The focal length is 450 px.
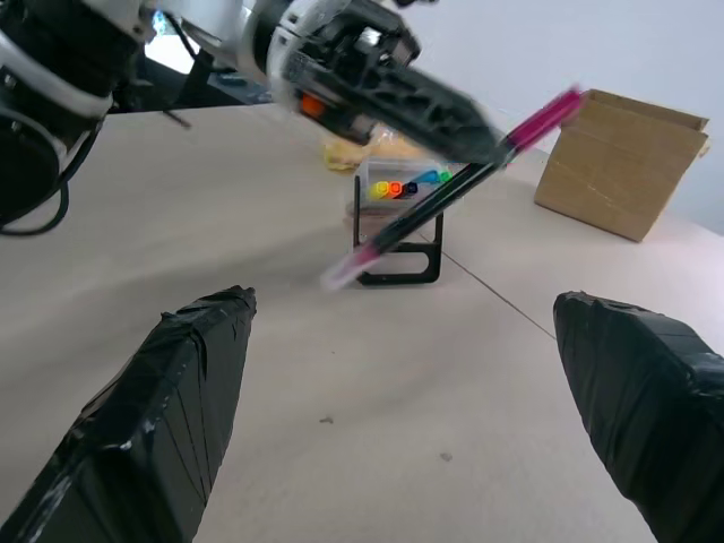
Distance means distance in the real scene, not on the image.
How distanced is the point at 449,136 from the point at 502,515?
198mm

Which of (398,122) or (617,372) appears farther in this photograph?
(398,122)

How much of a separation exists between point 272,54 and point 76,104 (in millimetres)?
116

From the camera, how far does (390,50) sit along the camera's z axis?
212 mm

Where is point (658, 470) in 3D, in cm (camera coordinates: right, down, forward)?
(4.5, 2.9, 6.5)

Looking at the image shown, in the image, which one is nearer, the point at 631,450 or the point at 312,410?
the point at 631,450

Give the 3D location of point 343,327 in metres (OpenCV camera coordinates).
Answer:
(-0.009, 0.042, 0.334)

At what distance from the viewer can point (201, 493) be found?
7.1 cm

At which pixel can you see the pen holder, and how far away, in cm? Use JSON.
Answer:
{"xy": [394, 278], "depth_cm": 37.4}

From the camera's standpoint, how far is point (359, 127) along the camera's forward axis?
0.226 meters

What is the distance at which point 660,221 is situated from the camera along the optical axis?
0.556 m

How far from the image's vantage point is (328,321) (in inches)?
13.28

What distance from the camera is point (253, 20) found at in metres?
0.218

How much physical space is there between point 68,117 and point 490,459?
1.016ft

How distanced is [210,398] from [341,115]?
0.567 ft

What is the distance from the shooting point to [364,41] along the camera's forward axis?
0.660 ft

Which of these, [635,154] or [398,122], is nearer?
[398,122]

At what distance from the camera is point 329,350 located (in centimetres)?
31.4
